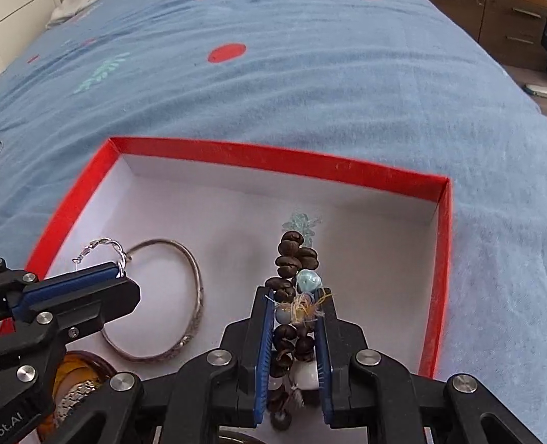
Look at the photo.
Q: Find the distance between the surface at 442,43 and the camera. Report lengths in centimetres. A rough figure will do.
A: 29 centimetres.
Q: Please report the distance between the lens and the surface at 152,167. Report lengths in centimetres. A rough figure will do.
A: 19 centimetres.
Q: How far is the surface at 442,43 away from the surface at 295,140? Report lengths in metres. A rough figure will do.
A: 0.25 metres.
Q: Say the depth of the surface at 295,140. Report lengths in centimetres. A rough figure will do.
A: 20 centimetres.
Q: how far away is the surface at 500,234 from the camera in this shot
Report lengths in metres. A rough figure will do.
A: 0.14 metres.
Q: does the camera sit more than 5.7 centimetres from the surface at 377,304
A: Yes.
